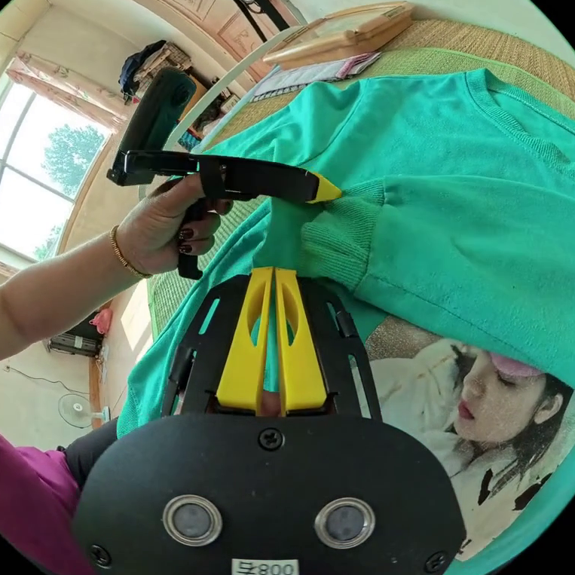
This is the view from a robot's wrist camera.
### Find the depth of pixel (x=336, y=379).
1. 3.9 cm 2. 6.8 cm 3. 11.9 cm
2

### How far does pixel (x=447, y=345) lie from the point of view of this shot?
1. 22.5 cm 2. 10.9 cm 3. 15.7 cm 4. 32.3 cm
2

### Distance of pixel (x=111, y=428) from the lens?
1. 14.2 cm 2. 22.2 cm
2

### Where along the depth axis is pixel (x=243, y=375), counting from the camera?
1. 6.7 cm 2. 3.2 cm
1

### distance from camera to pixel (x=443, y=239)?
1. 11.9 cm 2. 7.6 cm
1

